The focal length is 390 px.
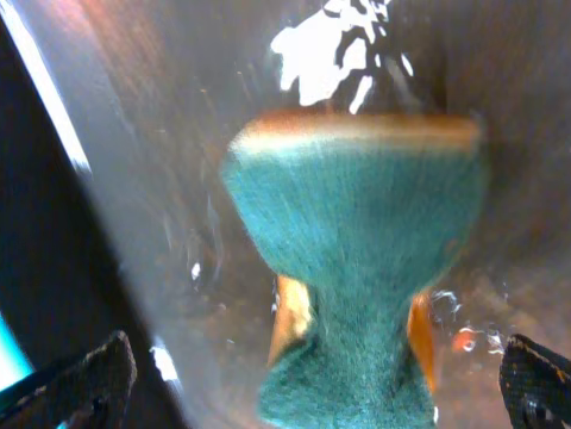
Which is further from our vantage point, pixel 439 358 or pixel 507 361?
pixel 439 358

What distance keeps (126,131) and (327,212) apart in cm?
7.3

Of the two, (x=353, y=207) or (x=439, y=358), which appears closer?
(x=353, y=207)

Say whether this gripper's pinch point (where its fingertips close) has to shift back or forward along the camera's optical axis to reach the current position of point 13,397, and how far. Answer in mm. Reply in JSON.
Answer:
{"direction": "back", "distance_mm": 28}

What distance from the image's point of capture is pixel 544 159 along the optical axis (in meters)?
0.096

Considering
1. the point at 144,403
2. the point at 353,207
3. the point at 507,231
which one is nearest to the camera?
the point at 353,207

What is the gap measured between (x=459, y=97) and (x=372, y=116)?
0.074ft

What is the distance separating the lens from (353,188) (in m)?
0.080

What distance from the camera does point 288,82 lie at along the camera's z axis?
0.105 m

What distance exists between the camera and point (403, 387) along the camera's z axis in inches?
3.98

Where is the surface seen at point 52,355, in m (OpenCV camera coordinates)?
(-0.068, 0.041, 0.117)

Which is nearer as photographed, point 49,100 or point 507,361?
point 507,361

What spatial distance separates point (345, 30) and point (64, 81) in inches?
3.33

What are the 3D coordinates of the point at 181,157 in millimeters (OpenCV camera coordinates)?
(-32, -17, 121)

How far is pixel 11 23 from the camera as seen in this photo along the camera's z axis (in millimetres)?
113

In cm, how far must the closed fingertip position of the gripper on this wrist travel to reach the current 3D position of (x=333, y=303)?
1.3

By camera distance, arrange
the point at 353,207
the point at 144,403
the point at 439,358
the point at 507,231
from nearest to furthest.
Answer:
the point at 353,207 < the point at 507,231 < the point at 439,358 < the point at 144,403

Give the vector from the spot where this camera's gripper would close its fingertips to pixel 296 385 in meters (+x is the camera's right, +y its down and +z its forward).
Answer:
(-0.004, 0.015, 0.017)

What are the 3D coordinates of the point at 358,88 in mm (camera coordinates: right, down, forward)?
(20, -33, 101)

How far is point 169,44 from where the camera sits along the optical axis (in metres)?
0.108

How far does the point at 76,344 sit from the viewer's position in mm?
124

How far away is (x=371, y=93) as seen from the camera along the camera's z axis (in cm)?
10.0

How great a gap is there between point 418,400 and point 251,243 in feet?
0.220

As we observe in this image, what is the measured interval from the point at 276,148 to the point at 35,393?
0.061 metres

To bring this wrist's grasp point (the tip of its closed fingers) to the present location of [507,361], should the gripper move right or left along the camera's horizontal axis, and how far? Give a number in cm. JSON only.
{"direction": "right", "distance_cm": 4.7}

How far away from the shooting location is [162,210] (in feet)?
0.425

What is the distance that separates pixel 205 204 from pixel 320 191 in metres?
0.054
